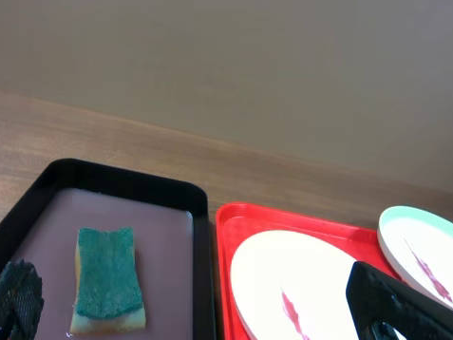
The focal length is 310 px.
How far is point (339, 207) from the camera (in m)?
0.497
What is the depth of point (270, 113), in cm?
59.1
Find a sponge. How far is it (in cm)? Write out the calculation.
Location: (108, 310)
Opposite edges: (76, 281), (137, 281)
Apparent span = 137 − 76 = 61 px
True span ≈ 4.6 cm
Distance = focal length × true span / apparent span = 310 × 4.6 / 61 = 23.4 cm
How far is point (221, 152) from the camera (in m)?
0.565
